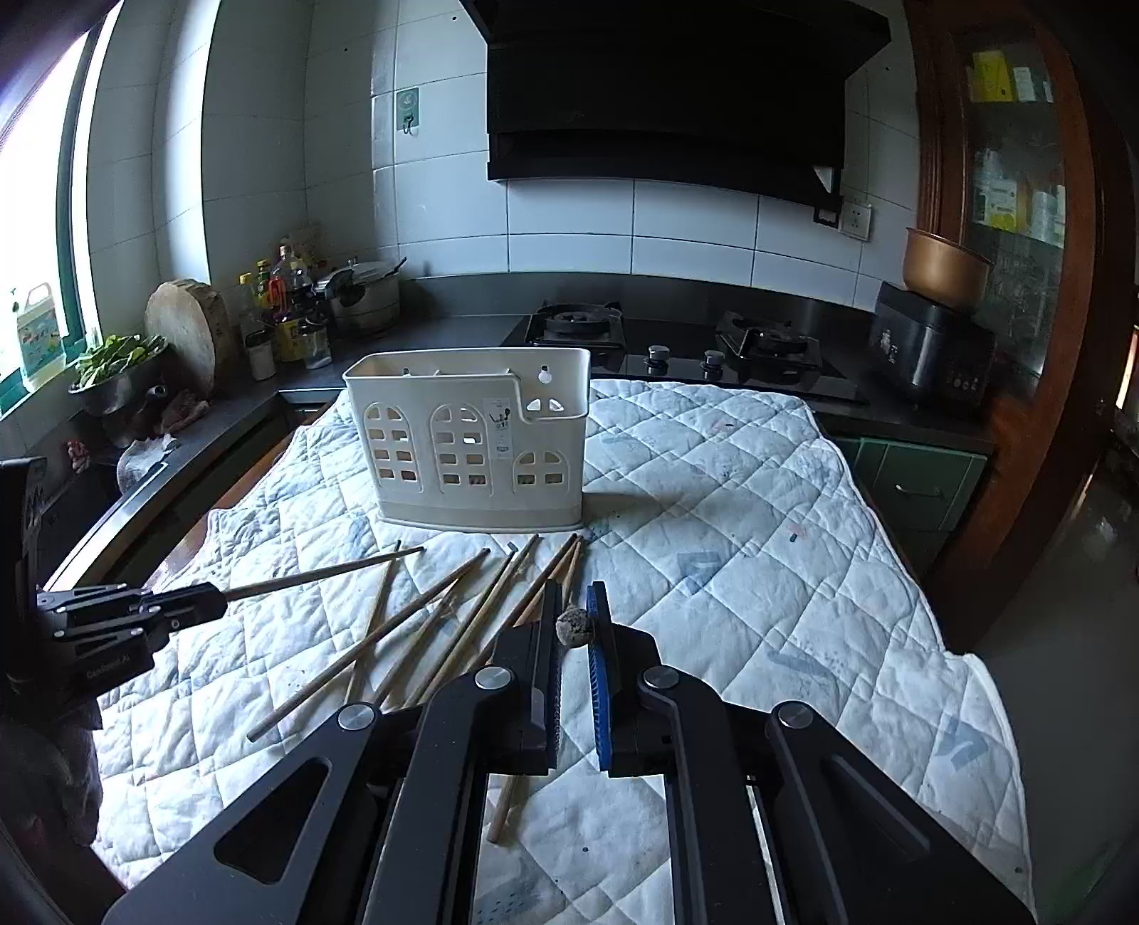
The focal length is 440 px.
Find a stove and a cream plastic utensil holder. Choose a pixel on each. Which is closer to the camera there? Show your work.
Stove: pixel (741, 351), depth: about 82.9 cm
Cream plastic utensil holder: pixel (472, 438), depth: about 32.8 cm
Compare the depths: 32.8 < 82.9
Answer: cream plastic utensil holder
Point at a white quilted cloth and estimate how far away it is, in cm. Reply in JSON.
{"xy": [733, 538], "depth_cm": 37.1}
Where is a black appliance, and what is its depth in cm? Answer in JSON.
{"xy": [927, 348], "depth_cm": 63.2}
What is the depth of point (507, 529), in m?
0.376
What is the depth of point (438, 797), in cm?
5.2
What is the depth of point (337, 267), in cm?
109.5
